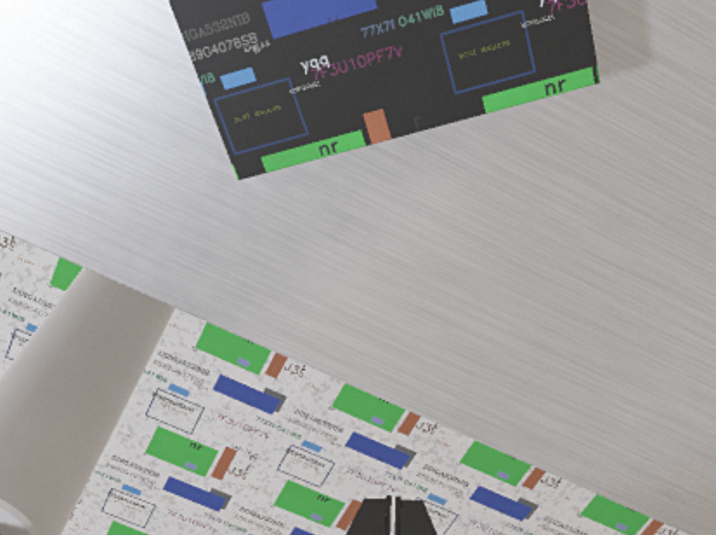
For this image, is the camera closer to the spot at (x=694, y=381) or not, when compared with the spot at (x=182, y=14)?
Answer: No
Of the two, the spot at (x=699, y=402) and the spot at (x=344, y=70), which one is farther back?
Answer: The spot at (x=699, y=402)
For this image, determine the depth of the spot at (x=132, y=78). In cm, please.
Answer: 41.4 centimetres
